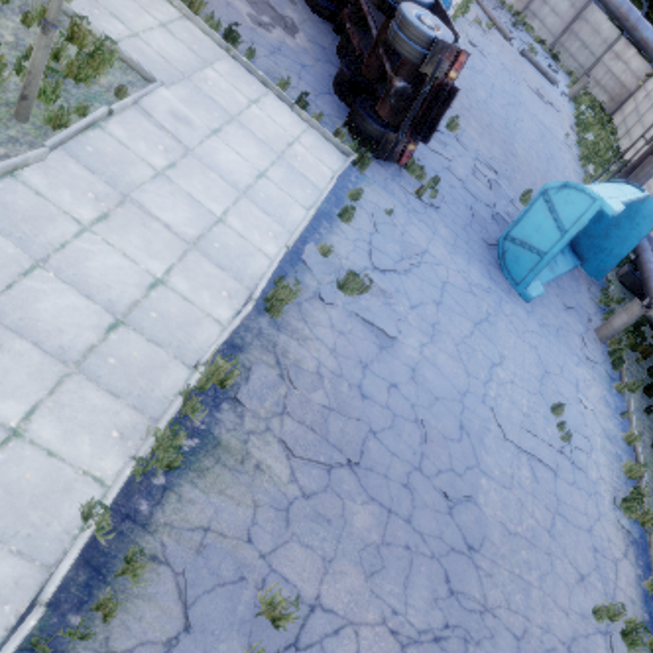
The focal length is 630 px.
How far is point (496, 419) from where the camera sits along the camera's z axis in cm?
1106

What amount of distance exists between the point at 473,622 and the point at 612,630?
3264 mm

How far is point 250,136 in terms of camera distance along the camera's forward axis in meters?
12.4

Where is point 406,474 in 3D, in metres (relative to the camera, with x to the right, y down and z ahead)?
(1.15, 2.14, 8.71)

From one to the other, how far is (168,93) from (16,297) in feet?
18.4

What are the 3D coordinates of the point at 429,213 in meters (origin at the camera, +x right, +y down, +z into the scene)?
(2.48, -2.53, 15.25)

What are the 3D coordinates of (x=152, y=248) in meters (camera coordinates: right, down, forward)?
(-2.22, -0.92, 8.83)

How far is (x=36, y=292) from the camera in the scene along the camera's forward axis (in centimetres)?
729

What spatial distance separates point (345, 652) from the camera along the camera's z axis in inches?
246

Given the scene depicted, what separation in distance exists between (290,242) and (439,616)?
6.21 m

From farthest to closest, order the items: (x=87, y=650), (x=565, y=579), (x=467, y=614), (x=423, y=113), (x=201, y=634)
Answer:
1. (x=423, y=113)
2. (x=565, y=579)
3. (x=467, y=614)
4. (x=201, y=634)
5. (x=87, y=650)

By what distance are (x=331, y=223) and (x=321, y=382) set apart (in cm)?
412

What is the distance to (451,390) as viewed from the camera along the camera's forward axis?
1086 cm

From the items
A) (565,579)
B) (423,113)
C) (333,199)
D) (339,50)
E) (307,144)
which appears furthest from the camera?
(339,50)

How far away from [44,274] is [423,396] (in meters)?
5.68

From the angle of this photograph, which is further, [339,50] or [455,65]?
[339,50]

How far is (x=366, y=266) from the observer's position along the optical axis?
11886 millimetres

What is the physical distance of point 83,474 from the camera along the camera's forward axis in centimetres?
610

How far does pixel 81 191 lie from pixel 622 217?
15824 mm

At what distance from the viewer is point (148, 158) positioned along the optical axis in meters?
10.1

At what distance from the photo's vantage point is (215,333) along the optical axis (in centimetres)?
843

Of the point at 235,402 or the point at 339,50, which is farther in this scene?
the point at 339,50

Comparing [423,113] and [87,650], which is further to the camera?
[423,113]
